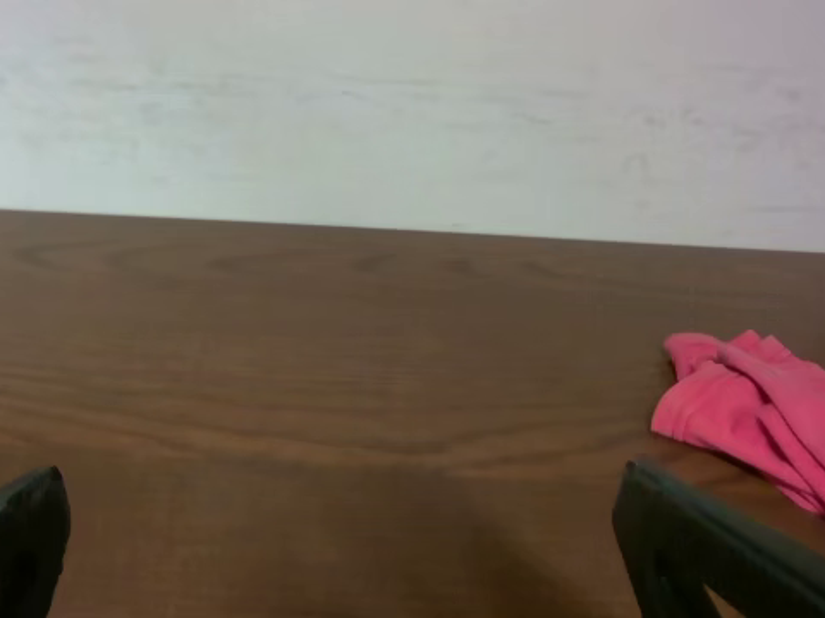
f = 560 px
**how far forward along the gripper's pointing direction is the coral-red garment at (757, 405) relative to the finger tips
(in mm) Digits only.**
212

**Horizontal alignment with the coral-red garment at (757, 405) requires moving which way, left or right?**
right

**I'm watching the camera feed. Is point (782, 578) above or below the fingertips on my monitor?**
below

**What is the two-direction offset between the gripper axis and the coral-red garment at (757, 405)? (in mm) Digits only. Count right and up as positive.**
[255, -124]

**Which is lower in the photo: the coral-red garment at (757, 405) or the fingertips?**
the fingertips

